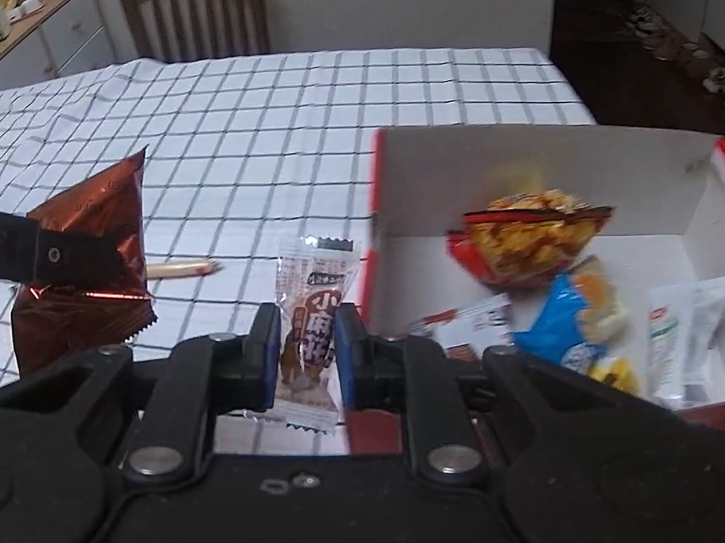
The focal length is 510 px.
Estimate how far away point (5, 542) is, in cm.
3.6
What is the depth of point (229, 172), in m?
0.494
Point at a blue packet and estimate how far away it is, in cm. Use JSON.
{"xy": [554, 336], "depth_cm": 25.3}
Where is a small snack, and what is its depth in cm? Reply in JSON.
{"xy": [316, 268], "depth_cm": 14.1}
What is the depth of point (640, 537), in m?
0.036
